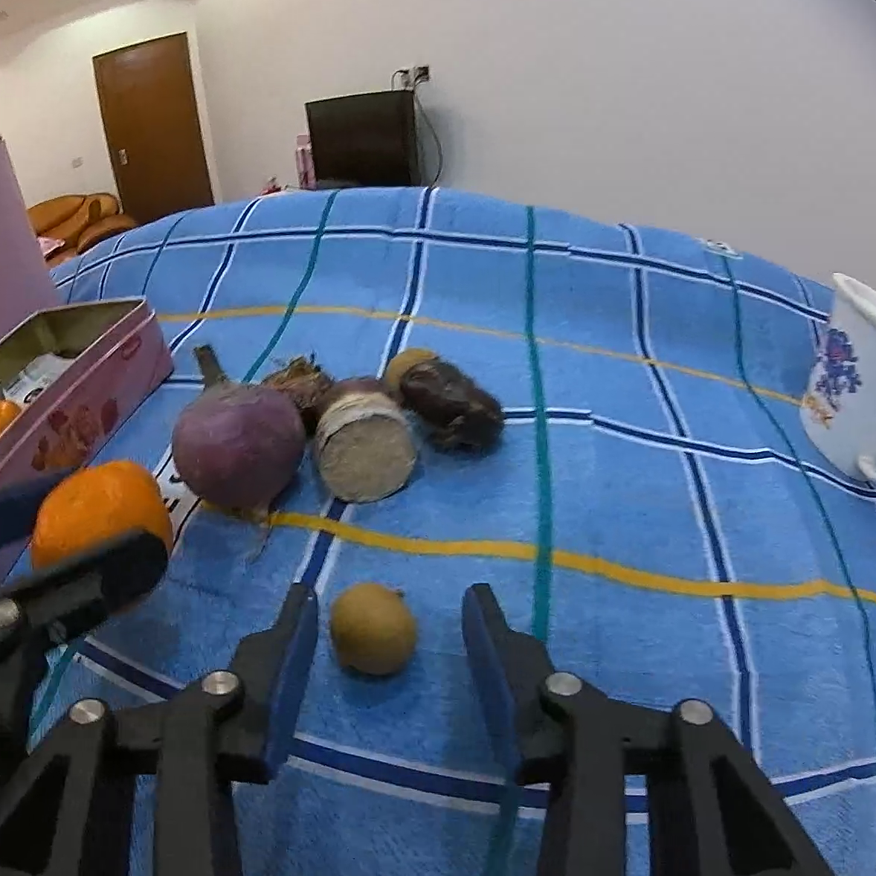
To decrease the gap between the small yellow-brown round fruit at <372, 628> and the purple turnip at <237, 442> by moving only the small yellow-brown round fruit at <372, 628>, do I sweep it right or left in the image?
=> left
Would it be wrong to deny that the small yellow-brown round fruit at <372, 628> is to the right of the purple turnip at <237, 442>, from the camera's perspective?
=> yes
